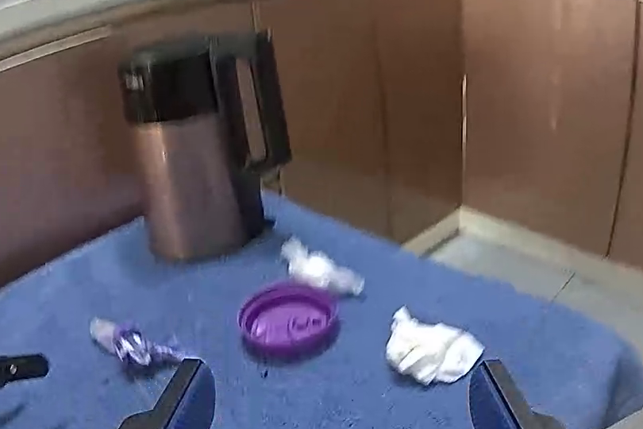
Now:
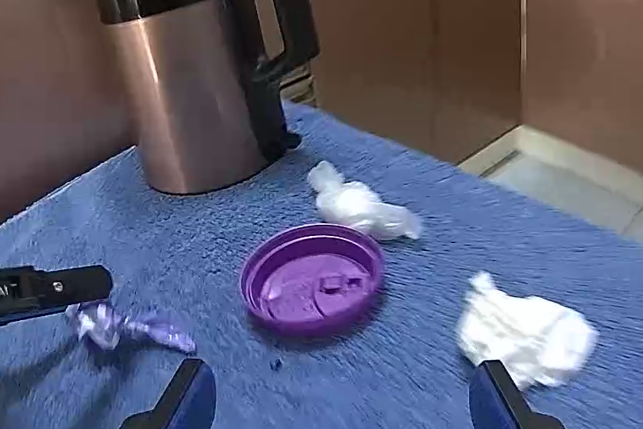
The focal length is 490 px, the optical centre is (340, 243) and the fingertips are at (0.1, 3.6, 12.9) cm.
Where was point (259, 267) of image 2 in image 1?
[249, 311]
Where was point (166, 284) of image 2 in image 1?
[177, 323]
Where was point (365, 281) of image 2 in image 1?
[324, 321]
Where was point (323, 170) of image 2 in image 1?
[293, 243]
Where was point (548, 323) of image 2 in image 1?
[448, 341]
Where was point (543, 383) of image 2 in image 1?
[442, 380]
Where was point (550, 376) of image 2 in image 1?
[447, 375]
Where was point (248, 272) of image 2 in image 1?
[242, 314]
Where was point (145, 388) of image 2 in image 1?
[145, 392]
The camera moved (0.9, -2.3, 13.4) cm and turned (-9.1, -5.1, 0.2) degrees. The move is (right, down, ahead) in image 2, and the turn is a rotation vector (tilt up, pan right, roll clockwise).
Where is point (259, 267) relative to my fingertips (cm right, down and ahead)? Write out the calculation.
Same point in image 1: (249, 311)
Lens distortion: small
Without the rotation = (249, 311) rotated by (9.1, 5.1, -0.2) degrees = (294, 233)
Disparity in x = 294 - 259 = 35 px
Pixels from centre = 294 - 340 = -46 px
Depth = (focal length * move right - pixels from centre * move ahead) / disparity = (490 * 0.9 - (-46) * 13.4) / 35 = (441 - (-616.4)) / 35 = 1057.4 / 35 = 30.2 cm
Right of the camera = (x - centre x) * depth / focal length = (259 - 340) * 30.2 / 490 = -5.0 cm
Down from the camera = (y - centre y) * depth / focal length = (267 - 243) * 30.2 / 490 = 1.5 cm
From the fingertips = (right, down, depth) - fingertips = (-5.0, 1.5, 30.2) - (0.1, 3.6, 12.9) = (-5.1, -2.1, 17.3) cm
Would the fingertips close on that exact spot? no
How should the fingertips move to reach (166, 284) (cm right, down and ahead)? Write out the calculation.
Same point in image 1: (177, 323)
Lens distortion: small
Without the rotation = (177, 323) rotated by (9.1, 5.1, -0.2) degrees = (226, 244)
Disparity in x = 226 - 166 = 60 px
Pixels from centre = 226 - 340 = -114 px
Depth = (focal length * move right - pixels from centre * move ahead) / disparity = (490 * 0.9 - (-114) * 13.4) / 60 = (441 - (-1527.6)) / 60 = 1968.6 / 60 = 32.8 cm
Right of the camera: about -12.3 cm
Down from the camera: about 2.9 cm
From the fingertips = (right, down, depth) - fingertips = (-12.3, 2.9, 32.8) - (0.1, 3.6, 12.9) = (-12.4, -0.7, 19.9) cm
Would the fingertips close on that exact spot? no
